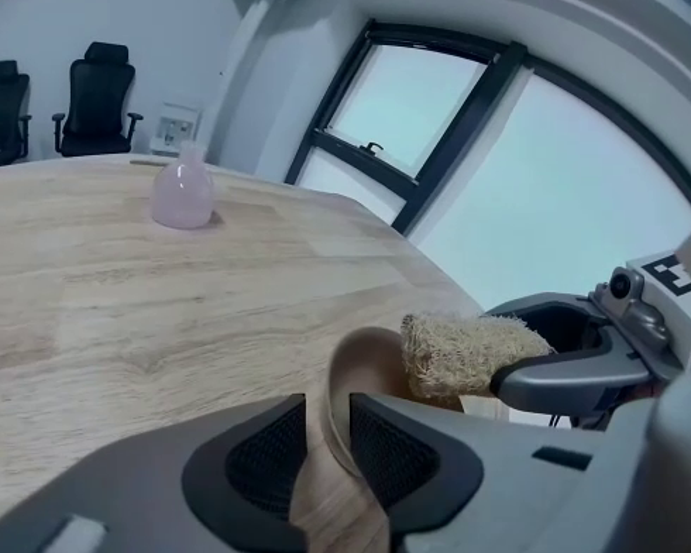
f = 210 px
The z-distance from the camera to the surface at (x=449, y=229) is 959 millimetres.
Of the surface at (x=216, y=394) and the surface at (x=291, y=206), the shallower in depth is the surface at (x=216, y=394).
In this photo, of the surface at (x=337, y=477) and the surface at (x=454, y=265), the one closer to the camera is the surface at (x=337, y=477).
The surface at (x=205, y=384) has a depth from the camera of 109 millimetres.
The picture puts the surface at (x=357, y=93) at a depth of 1156 millimetres.
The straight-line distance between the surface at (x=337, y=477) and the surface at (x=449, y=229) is 1051 millimetres.
